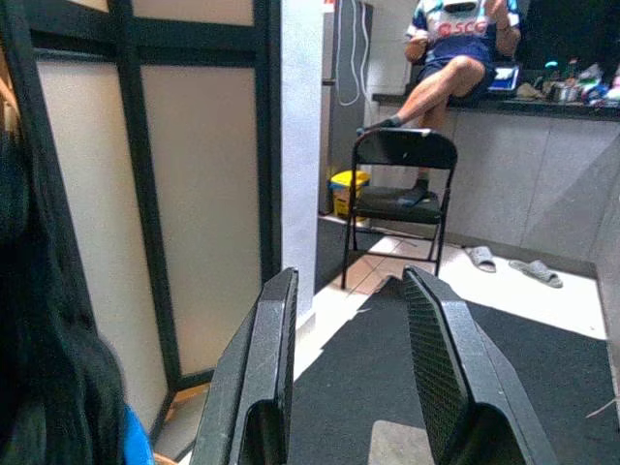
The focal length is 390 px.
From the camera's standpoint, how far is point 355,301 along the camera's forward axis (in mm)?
1552

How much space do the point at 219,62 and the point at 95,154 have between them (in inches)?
13.62

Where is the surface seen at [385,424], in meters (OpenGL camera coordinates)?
(0.197, -0.517, -1.028)

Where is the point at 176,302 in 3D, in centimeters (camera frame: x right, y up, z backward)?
(-34.1, -19.1, -100.3)

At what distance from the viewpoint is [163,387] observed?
1.050 meters

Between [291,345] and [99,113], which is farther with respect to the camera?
[99,113]

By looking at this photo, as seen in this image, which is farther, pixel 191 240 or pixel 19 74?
pixel 191 240

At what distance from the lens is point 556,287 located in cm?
165.4

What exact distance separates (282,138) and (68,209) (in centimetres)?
54.4

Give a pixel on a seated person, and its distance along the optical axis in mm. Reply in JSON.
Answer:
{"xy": [456, 57], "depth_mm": 1519}

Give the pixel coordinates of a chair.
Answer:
(405, 148)

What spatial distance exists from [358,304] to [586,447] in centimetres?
78.4

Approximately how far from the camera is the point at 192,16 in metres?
0.828

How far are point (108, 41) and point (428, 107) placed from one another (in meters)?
1.175

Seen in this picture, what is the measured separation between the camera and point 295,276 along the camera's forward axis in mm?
100

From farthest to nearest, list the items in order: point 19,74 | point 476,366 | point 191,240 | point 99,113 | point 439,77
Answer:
point 439,77
point 191,240
point 99,113
point 19,74
point 476,366

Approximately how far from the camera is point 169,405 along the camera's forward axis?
3.488ft

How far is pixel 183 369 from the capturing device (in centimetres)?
108.0

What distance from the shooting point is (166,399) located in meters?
1.058
